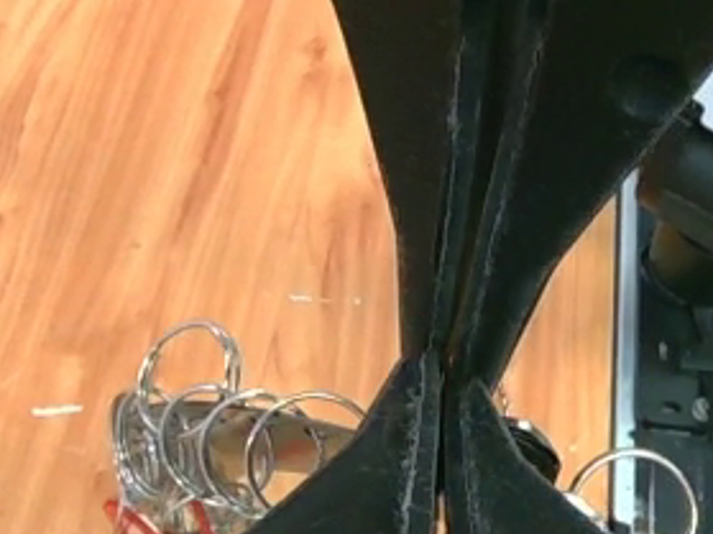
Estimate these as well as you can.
Comparing pixel (461, 249) with the red tag at (136, 525), the nearer to the camera is pixel (461, 249).
Comparing pixel (274, 267) with pixel (691, 21), the nearer to the camera is pixel (691, 21).
Relative to the camera, pixel (568, 425) sits at a depth of 20.7 inches.
The picture puts pixel (315, 448) at a depth of 20.4 inches.
Seen from the camera, pixel (162, 323) lies at a depth of 22.6 inches.
A string stretched from pixel (568, 425) to the red tag at (136, 525) would measure 8.9 inches.
The depth of pixel (660, 351) is 21.3 inches.
